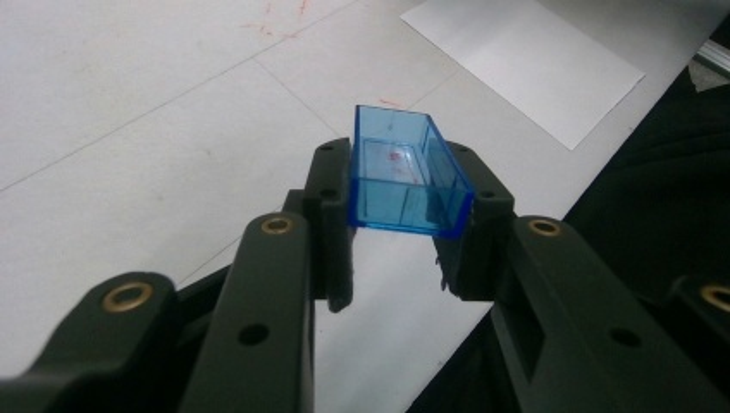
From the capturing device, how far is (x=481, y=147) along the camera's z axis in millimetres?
220

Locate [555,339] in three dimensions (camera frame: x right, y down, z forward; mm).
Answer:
(32, 22, 62)

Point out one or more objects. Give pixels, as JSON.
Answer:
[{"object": "clear blue cap", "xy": [408, 181]}]

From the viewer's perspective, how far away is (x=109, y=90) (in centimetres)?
20.7

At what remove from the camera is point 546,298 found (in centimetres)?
6.5

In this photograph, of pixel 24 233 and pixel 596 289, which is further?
pixel 24 233

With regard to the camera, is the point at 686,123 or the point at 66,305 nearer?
the point at 66,305

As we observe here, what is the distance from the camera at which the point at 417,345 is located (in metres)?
0.165

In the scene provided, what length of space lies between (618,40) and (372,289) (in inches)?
10.72

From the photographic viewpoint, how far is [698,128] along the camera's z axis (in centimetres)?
23.3

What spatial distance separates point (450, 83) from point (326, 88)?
8.0cm

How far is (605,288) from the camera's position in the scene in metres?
0.064

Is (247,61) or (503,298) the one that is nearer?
(503,298)

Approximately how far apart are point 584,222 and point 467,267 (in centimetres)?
15.9

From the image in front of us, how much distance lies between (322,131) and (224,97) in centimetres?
6.1

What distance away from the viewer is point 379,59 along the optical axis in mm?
243

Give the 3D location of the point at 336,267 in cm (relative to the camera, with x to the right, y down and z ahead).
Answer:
(-0.6, 1.5, 9.0)

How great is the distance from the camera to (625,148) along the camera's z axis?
0.239 meters
